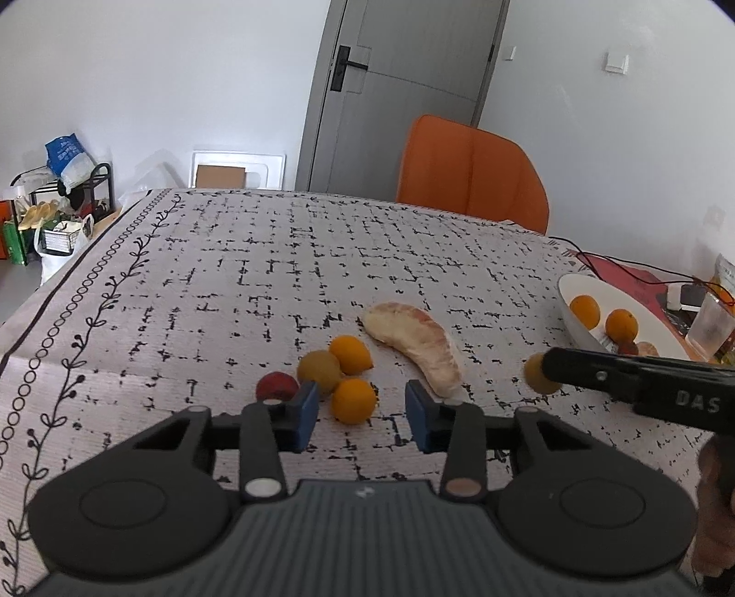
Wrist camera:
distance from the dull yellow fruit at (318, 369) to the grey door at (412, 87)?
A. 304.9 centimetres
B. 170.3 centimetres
B. 170.3 centimetres
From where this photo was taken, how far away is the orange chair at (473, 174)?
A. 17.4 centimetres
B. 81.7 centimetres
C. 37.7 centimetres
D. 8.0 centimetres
B. 81.7 centimetres
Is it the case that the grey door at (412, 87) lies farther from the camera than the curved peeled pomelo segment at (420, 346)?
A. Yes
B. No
A. Yes
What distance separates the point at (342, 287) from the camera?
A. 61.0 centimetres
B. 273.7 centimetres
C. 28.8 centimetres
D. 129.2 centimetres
C. 28.8 centimetres
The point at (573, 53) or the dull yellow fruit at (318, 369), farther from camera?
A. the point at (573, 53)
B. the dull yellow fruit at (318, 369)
A. the point at (573, 53)
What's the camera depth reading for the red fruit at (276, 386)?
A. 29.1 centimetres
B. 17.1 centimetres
B. 17.1 centimetres
